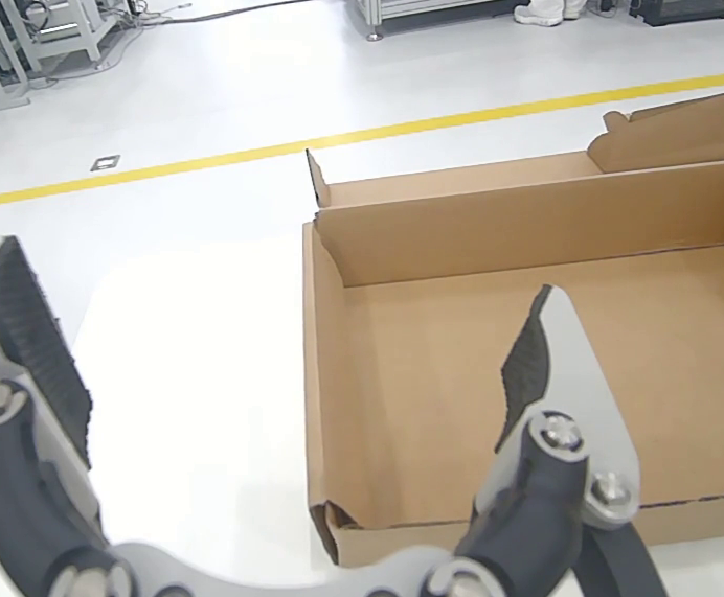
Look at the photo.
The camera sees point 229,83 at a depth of 2.70 m.
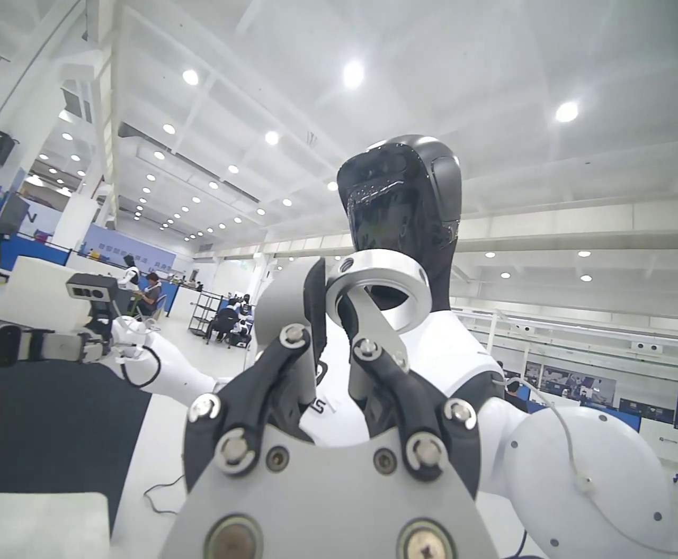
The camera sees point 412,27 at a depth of 3.43 m.
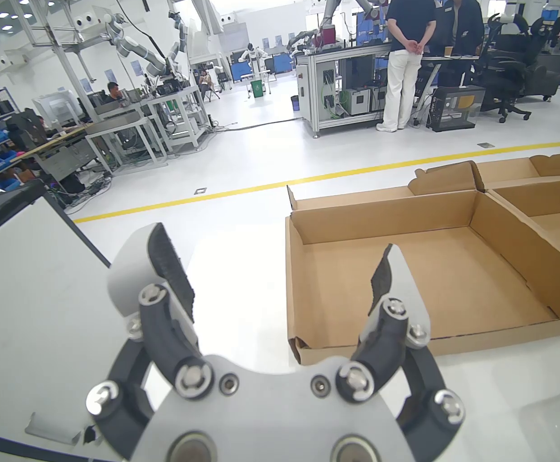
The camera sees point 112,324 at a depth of 0.47 m.
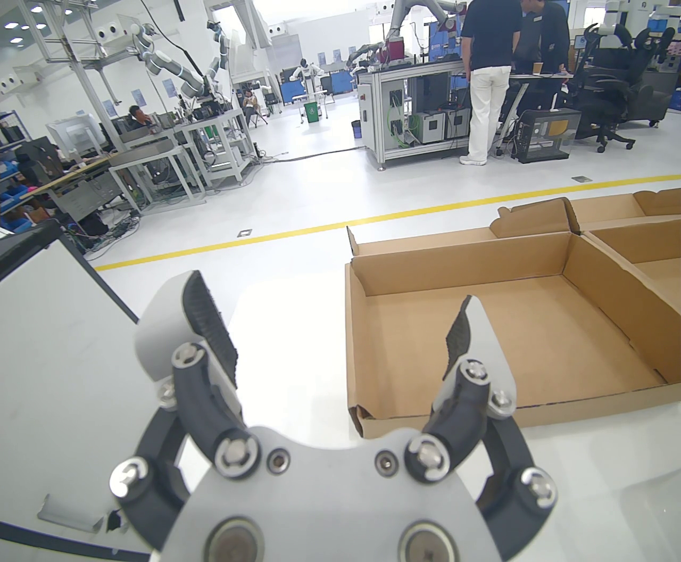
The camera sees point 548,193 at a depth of 2.02 m.
